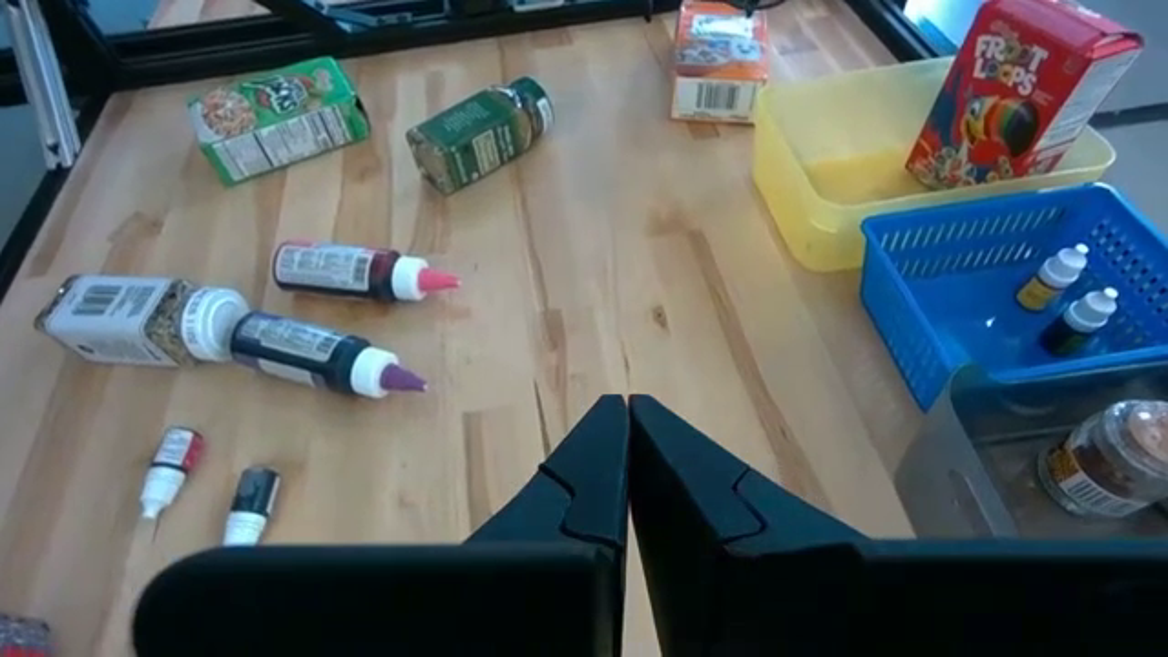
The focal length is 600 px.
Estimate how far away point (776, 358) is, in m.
0.354
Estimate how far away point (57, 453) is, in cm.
34.0
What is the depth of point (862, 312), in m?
0.369
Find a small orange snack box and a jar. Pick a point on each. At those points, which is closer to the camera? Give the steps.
Small orange snack box: pixel (719, 42), depth ≈ 47.9 cm
Jar: pixel (1105, 468), depth ≈ 26.1 cm
Depths: 26.1 < 47.9
Answer: jar
